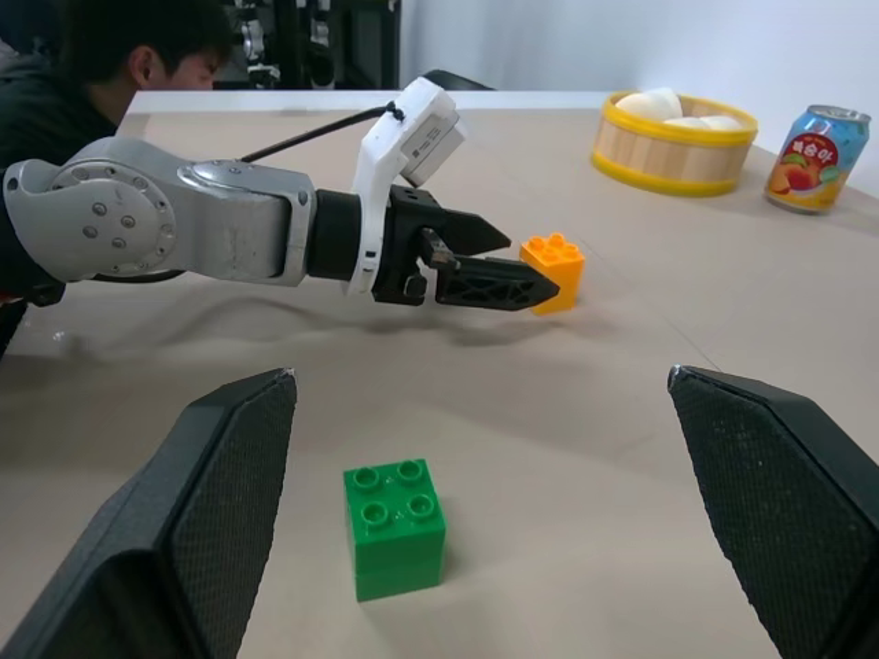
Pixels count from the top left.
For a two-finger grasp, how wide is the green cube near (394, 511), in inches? 1.3 inches
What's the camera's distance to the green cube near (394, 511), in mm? 190 millimetres
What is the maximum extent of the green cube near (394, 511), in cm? 4.6 centimetres
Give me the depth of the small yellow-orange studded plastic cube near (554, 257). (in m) 0.349 metres
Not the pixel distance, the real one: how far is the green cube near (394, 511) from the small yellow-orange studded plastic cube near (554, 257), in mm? 214 millimetres
